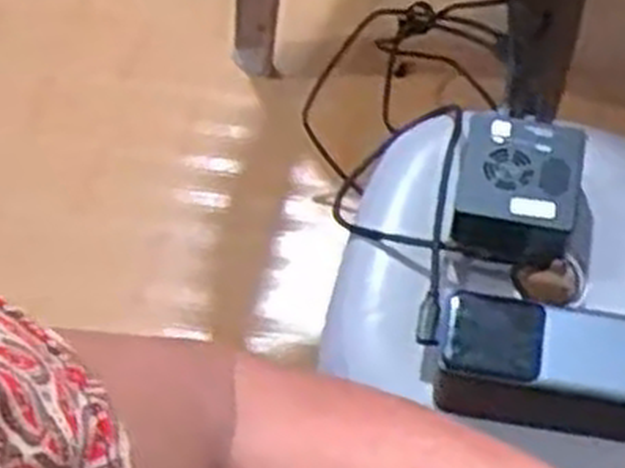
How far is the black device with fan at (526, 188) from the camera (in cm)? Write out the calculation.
Edge pixels: (529, 120), (508, 263)
Actual size ≈ 9.1 cm
Size in pixels = √((529 − 508)² + (263 − 120)²) = 145 px
Focal length ≈ 1080 px
Depth = focal length × actual size ÷ size in pixels = 1080 × 9.1 ÷ 145 = 67.8 cm
